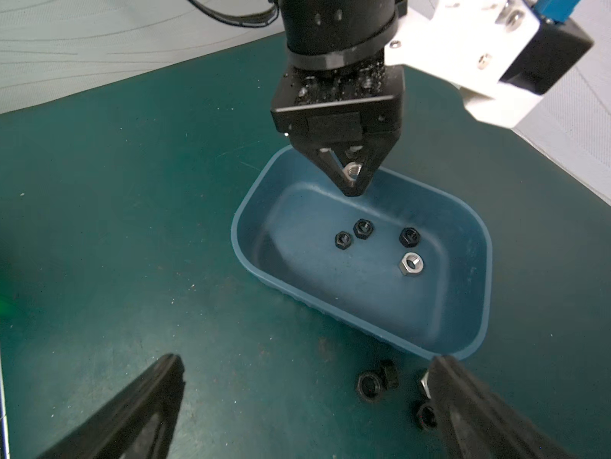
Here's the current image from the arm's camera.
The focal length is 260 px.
Between point [510, 444] and point [162, 45], the one lying at greater depth is point [162, 45].
Between point [467, 348] and point [135, 230], the one lying at greater depth is point [135, 230].
Between point [340, 284] and point [372, 37], the one lying at greater depth is point [340, 284].
From the viewpoint of this photo, point [395, 107] is 13.6 cm away.
